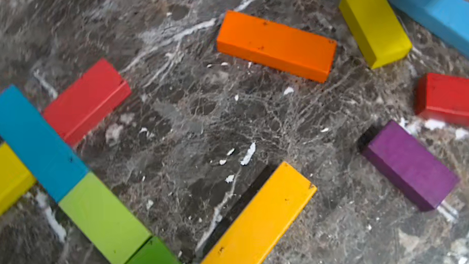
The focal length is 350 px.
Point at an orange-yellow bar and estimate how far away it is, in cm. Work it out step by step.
Location: (258, 230)
Edges: (238, 216), (274, 244)
Apparent span = sqrt((274 - 238)^2 + (244 - 216)^2) = 46 px
True span ≈ 2.9 cm
Distance from the camera = focal length * true span / apparent span = 350 * 2.9 / 46 = 22.1 cm
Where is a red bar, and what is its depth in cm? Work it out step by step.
Location: (88, 102)
Edges: (55, 131), (118, 73)
Apparent span = sqrt((118 - 55)^2 + (131 - 73)^2) = 86 px
True span ≈ 6.0 cm
Distance from the camera = focal length * true span / apparent span = 350 * 6.0 / 86 = 24.4 cm
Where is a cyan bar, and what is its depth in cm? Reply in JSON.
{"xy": [31, 142], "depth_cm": 24.3}
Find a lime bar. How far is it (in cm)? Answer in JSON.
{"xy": [103, 220], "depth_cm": 22.9}
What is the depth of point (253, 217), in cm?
22.7
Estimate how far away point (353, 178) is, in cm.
24.9
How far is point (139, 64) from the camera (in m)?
0.276
